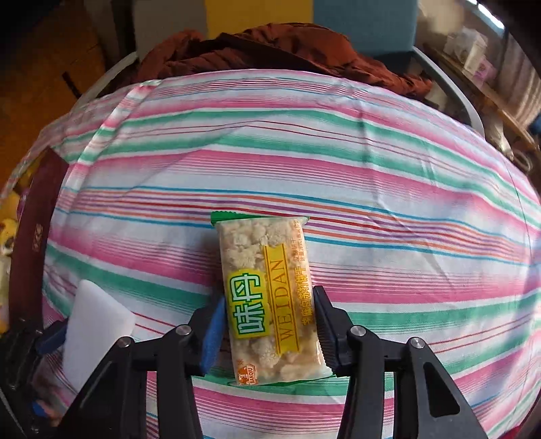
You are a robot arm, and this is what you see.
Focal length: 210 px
> Is the surface at [169, 317] at less than 7 inches from the camera?
Options: No | Yes
Yes
> Is the surface at [298, 351] at less than 8 inches from the camera?
Options: Yes | No
Yes
> Is the surface at [385, 133] at less than 20 inches from the camera?
Options: Yes | No
Yes
> Is the surface at [357, 240] at less than 8 inches from the camera?
Options: No | Yes
Yes
